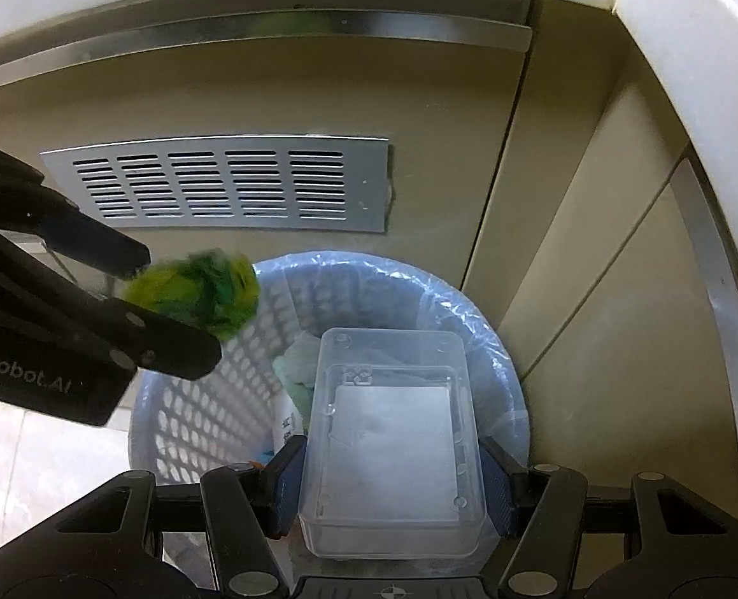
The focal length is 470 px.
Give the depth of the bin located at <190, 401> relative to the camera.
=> Along the camera's viewing axis, the bin located at <190, 401> is 0.307 metres out.
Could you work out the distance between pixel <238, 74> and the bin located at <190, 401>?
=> The distance of pixel <238, 74> from the bin located at <190, 401> is about 0.213 metres.
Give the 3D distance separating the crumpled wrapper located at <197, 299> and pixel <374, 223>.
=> Straight-line distance, the crumpled wrapper located at <197, 299> to pixel <374, 223>: 0.153 metres.
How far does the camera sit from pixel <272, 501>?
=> Relative to the camera, pixel <272, 501> sits at a depth of 0.096 metres.
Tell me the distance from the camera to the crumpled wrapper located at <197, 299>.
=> Looking through the camera, the crumpled wrapper located at <197, 299> is about 0.165 metres away.
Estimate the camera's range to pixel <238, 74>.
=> The distance between the lens and pixel <238, 74> is 0.206 metres.
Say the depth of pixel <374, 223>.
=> From the viewpoint of this photo, pixel <374, 223> is 0.295 metres away.
